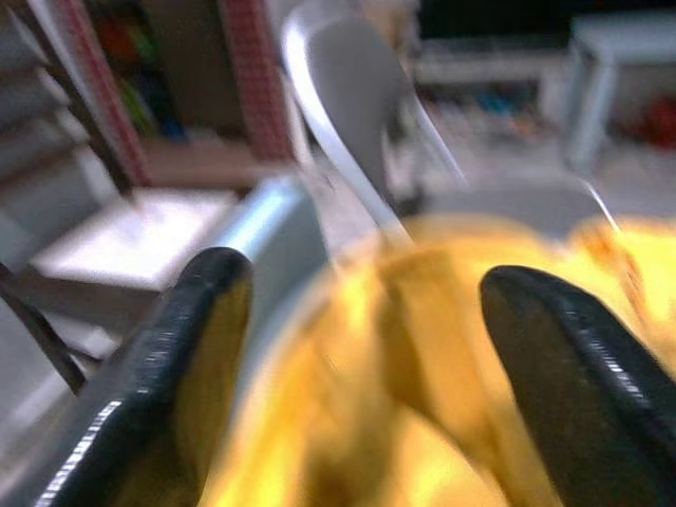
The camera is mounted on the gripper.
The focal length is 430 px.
Of point [237, 222] and point [69, 139], which one is farther from the camera? point [69, 139]
whether point [77, 91] is farther from the viewer than point [145, 256] yes
Give me the direct distance from point [3, 150] to point [69, 139]. [centimetres] Roughly is fine. 12 cm
